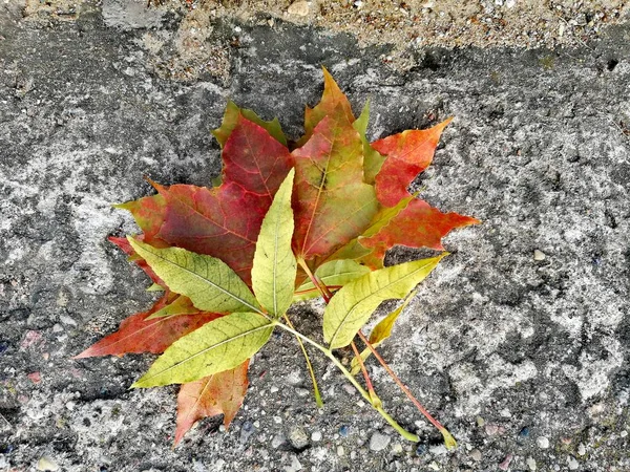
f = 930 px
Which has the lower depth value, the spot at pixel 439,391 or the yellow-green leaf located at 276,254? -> The yellow-green leaf located at 276,254
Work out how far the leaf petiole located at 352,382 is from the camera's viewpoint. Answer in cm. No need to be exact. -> 54 cm
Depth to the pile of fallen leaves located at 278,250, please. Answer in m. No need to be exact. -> 0.48 m
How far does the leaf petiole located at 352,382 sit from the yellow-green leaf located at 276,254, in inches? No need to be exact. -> 4 in
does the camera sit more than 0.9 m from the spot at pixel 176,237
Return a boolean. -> False
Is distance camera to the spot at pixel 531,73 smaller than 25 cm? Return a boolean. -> False
